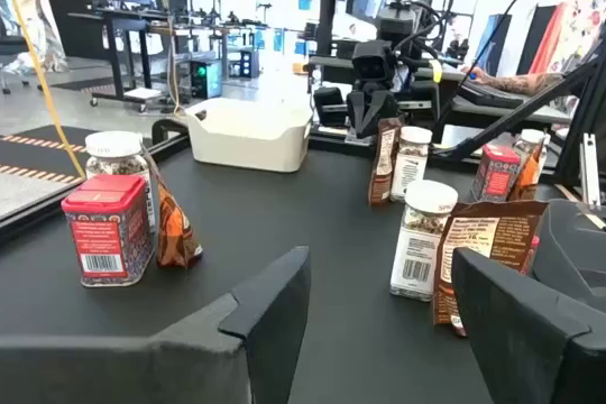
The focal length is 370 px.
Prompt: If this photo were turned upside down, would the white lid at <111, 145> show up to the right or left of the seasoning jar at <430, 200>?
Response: right

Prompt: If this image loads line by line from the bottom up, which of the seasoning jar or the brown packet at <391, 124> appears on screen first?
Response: the seasoning jar

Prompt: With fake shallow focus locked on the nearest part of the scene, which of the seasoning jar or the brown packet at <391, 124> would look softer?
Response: the brown packet

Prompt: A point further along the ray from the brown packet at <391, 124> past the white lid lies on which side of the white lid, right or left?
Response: left

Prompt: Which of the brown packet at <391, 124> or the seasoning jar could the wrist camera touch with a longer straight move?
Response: the brown packet

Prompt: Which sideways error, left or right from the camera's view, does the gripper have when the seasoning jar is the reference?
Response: left

